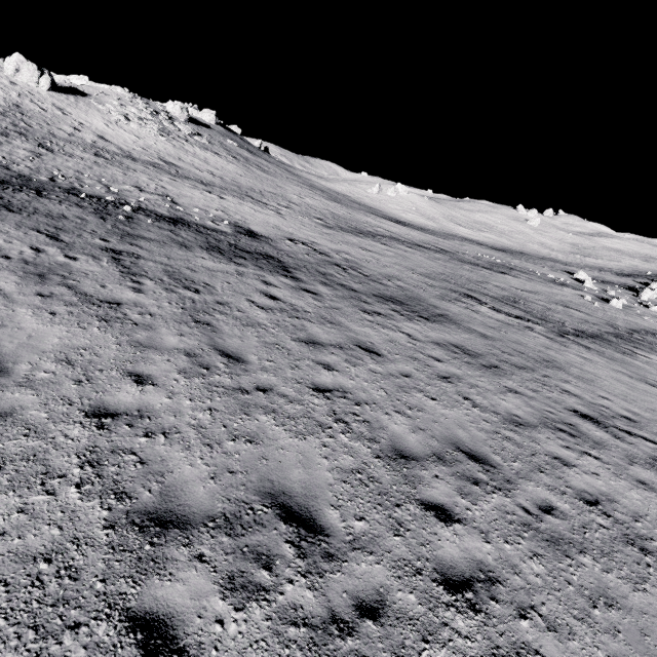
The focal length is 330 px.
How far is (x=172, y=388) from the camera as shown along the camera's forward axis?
6.25 m

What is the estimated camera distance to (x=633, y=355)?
17.3 m

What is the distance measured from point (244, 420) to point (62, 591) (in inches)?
122

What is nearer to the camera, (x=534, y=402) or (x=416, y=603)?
(x=416, y=603)

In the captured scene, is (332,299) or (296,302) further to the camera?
(332,299)

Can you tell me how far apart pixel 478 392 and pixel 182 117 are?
61869mm

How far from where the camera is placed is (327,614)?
3.73 metres

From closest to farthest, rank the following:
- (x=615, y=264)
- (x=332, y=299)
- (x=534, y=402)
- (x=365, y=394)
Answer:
(x=365, y=394) → (x=534, y=402) → (x=332, y=299) → (x=615, y=264)

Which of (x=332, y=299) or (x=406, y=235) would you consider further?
(x=406, y=235)

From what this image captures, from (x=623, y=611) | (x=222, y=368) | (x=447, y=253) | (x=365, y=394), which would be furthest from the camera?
(x=447, y=253)

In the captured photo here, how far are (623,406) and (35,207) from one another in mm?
23001

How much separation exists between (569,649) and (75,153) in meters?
34.1

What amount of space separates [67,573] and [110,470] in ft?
4.17

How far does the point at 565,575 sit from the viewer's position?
4.96m

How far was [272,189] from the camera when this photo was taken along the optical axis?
125ft

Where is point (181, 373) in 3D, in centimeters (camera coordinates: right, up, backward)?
(-300, -91, -670)

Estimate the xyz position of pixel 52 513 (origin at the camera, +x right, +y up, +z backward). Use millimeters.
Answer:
(-3258, -2190, -3883)

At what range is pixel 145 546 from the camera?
3838 millimetres

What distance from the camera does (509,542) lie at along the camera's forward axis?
17.1 ft

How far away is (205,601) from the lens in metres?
3.54

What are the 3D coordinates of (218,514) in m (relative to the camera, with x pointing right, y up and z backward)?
(-1.47, -2.49, -4.39)

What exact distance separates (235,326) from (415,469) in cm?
570

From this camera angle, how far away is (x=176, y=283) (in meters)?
10.4
